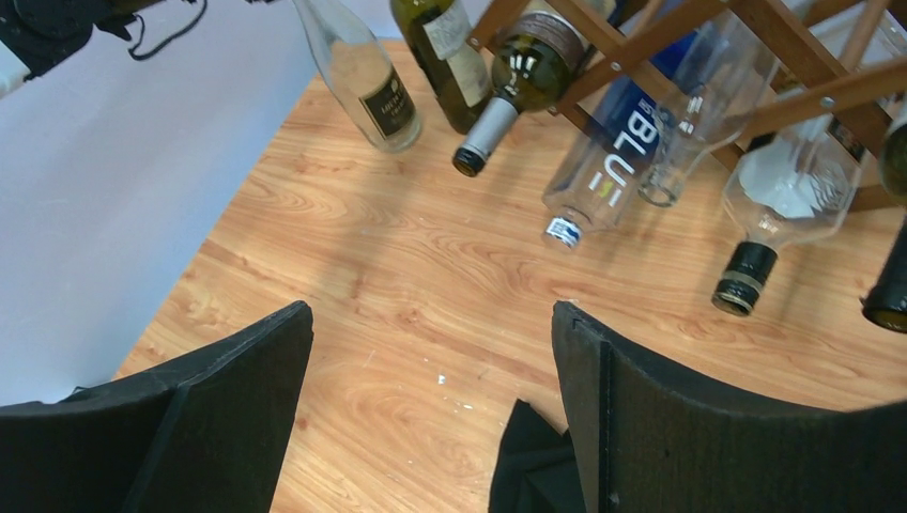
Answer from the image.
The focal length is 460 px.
Moving the black cloth at pixel (537, 486) over to the wine bottle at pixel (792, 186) requires a horizontal shift in the frame to the right.
For the wine rack at pixel (842, 91) to get to the black cloth at pixel (537, 486), it must be dragged across the image to the left.
Vertical direction in the photo, the wine bottle to the wine rack at pixel (842, 91): up.
Sliding the wine bottle over to the black cloth at pixel (537, 486) would move it in the image in this vertical direction: down.
